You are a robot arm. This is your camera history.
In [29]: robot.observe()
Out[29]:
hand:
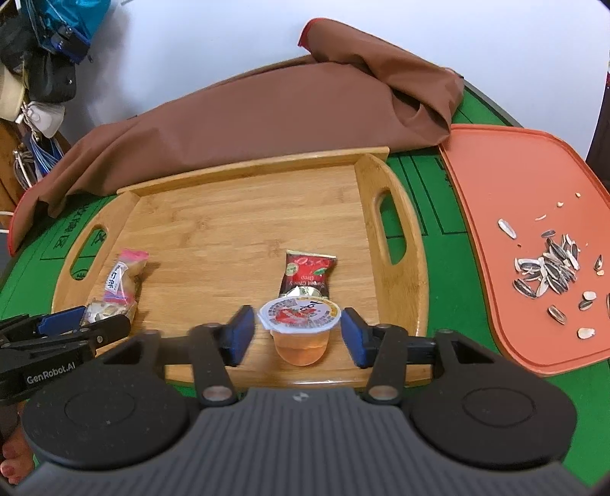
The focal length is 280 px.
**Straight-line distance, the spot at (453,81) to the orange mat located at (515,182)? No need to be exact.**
198 millimeters

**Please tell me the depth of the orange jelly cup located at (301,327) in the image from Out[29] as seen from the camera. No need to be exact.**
133 millimeters

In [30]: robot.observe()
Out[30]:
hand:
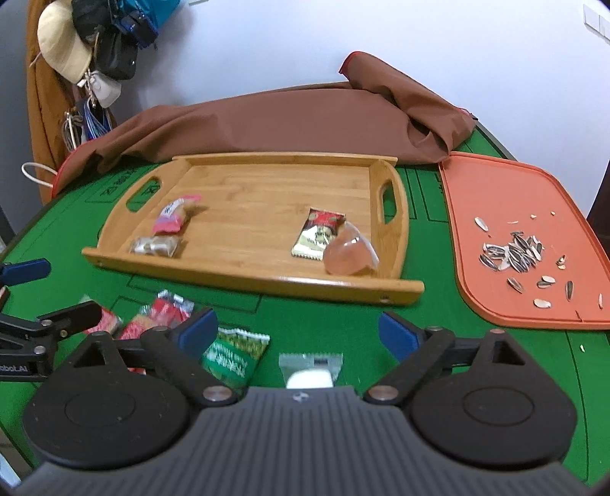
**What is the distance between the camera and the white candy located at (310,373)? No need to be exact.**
179 millimeters

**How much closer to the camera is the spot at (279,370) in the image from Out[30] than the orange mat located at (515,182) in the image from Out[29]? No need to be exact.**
65 millimeters

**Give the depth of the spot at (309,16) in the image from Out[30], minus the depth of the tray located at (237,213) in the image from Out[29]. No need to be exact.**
397 millimeters

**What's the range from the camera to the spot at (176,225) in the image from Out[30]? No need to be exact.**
300 millimeters

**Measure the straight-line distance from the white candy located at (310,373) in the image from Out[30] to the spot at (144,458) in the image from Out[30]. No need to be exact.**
157 millimeters

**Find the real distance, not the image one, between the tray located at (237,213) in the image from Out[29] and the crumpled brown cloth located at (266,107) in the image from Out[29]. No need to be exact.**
181 millimeters

